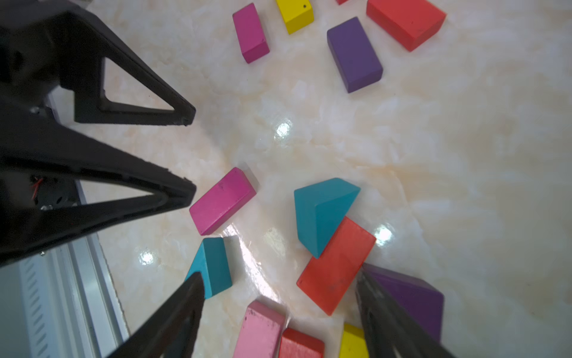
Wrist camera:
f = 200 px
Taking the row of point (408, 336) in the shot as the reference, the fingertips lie above it.
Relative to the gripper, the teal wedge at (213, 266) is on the left.
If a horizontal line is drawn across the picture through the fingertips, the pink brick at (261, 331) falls below it.
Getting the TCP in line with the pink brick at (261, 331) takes 1 centimetre left and 7 centimetres down.
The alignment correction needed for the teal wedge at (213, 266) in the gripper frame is 5 centimetres left and 4 centimetres down.
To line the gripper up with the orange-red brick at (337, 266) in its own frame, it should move 4 centimetres right and 3 centimetres down.
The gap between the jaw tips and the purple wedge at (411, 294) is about 8 centimetres.
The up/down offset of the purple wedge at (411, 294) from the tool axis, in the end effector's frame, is 2 centimetres down.
